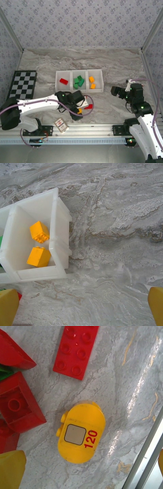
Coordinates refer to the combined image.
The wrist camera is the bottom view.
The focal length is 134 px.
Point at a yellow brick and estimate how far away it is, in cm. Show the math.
Pixel: (81, 436)
Endpoints: (62, 424), (99, 439)
Apparent span = √((99 - 62)² + (439 - 424)²) = 40 px
True span ≈ 3.9 cm
Depth = focal length · true span / apparent span = 134 · 3.9 / 40 = 13.1 cm
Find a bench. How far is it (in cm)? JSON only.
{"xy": [132, 377], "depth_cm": 15.2}
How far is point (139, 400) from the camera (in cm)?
15.6
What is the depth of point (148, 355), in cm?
14.8
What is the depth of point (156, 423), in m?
0.161
